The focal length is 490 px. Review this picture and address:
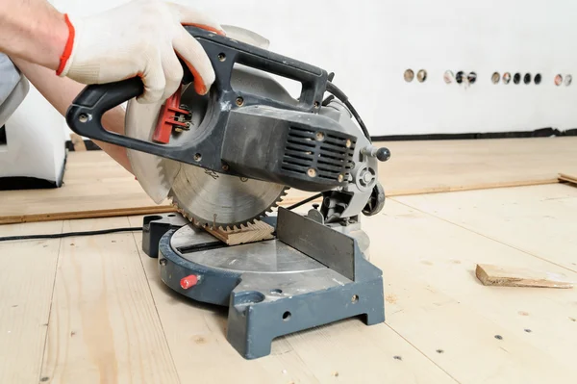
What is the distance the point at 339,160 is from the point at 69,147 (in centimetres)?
243

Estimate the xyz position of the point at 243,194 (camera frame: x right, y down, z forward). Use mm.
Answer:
(-93, 6, 1031)

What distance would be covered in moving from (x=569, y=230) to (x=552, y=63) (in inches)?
122

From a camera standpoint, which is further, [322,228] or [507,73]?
[507,73]

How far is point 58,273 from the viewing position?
1102 mm

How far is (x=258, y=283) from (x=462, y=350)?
37 cm

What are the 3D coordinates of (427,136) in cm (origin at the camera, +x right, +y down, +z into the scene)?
(104, -42, 369)

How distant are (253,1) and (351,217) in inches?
85.7

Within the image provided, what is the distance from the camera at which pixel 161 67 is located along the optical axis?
0.79 m

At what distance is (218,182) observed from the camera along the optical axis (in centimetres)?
100

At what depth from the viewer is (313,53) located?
3.18 metres

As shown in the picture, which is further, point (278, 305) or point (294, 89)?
point (294, 89)

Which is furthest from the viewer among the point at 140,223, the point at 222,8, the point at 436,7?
the point at 436,7

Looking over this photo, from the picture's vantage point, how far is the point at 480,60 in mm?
3766

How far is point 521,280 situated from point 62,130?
2.21m

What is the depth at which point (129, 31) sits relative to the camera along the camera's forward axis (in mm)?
775

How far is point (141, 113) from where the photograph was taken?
3.06ft

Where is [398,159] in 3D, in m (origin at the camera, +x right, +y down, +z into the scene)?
(0.62, -0.18, 2.77)

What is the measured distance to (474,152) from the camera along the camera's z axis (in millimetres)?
3107

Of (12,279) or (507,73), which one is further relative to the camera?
(507,73)

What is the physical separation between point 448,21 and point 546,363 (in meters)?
3.22

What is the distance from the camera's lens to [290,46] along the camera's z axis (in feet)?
10.2

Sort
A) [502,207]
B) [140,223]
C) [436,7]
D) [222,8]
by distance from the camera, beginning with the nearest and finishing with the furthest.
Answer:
[140,223], [502,207], [222,8], [436,7]
